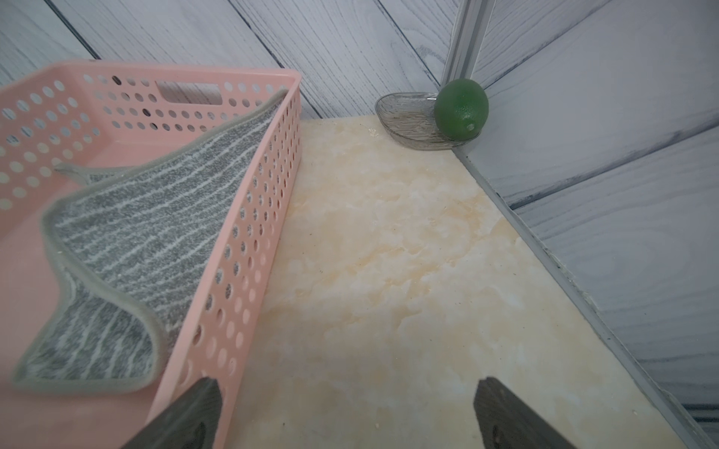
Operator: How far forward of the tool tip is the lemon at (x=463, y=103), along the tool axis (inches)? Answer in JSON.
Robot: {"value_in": 11.0}
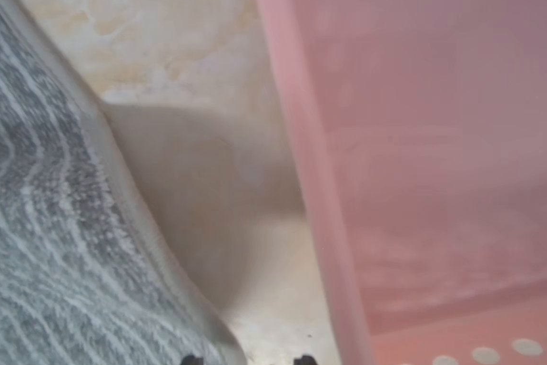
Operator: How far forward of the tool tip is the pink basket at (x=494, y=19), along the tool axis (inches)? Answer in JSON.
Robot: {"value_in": 3.0}
